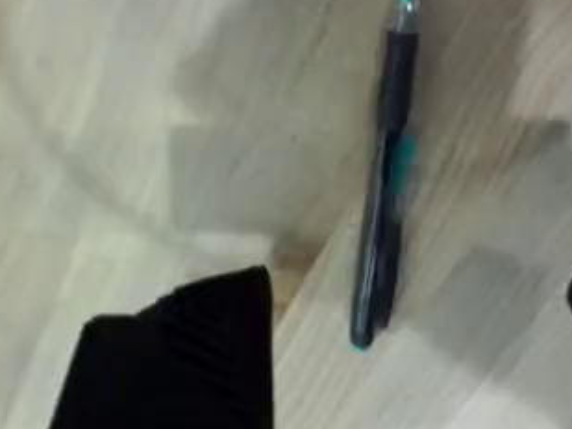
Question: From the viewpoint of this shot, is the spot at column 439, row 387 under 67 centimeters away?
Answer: Yes

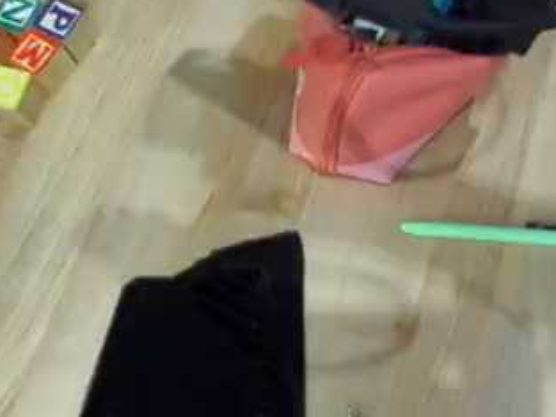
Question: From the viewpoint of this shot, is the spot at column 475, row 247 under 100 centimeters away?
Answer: Yes

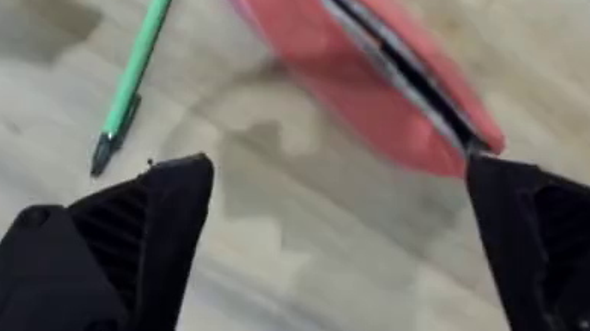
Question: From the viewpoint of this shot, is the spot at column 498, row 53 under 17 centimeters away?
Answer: No

